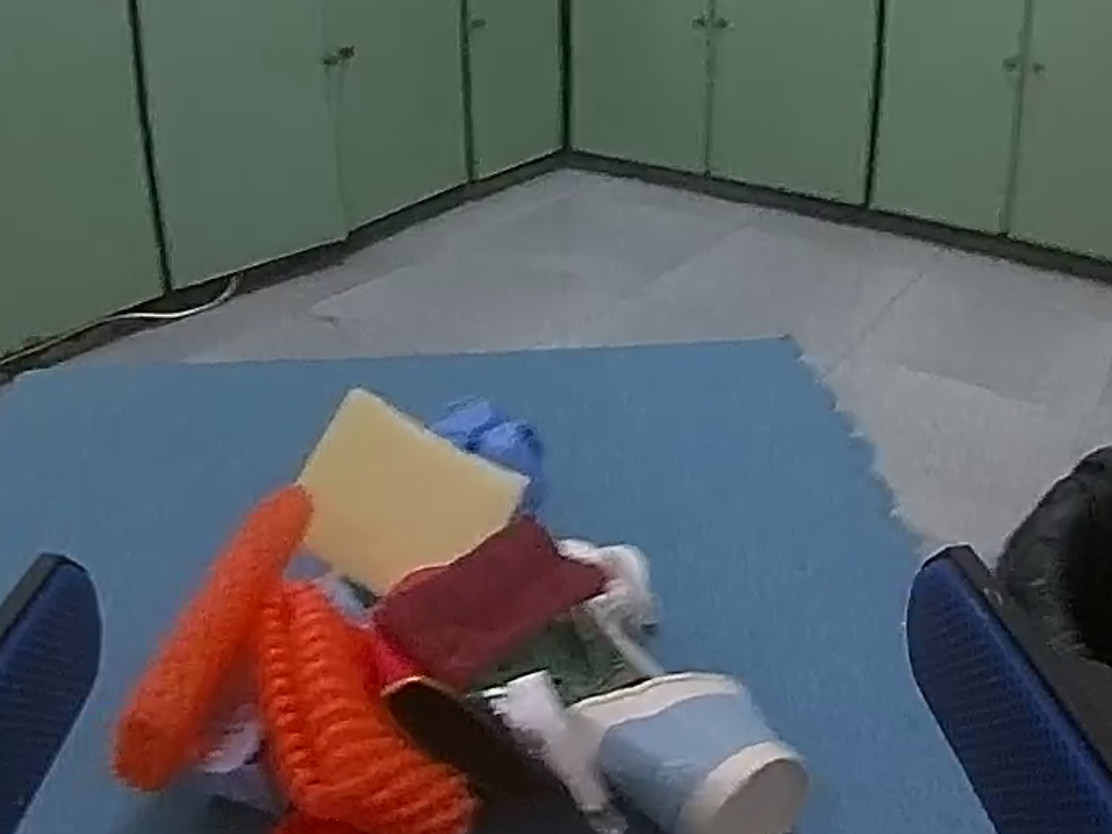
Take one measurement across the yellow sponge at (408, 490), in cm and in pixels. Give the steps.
Real size ≈ 7.6 cm
Opposite edges: (357, 584), (438, 435)
Apparent size = √((438 − 357)² + (584 − 435)²) = 170 px
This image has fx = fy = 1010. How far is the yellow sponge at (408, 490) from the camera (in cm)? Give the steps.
Depth = focal length × real size / apparent size = 1010 × 7.6 / 170 = 45.2 cm
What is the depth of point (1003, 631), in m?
0.089
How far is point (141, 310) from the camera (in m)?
1.962
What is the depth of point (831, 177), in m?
2.405
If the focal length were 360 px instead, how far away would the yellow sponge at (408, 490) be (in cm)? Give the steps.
Depth = focal length × real size / apparent size = 360 × 7.6 / 170 = 16.1 cm
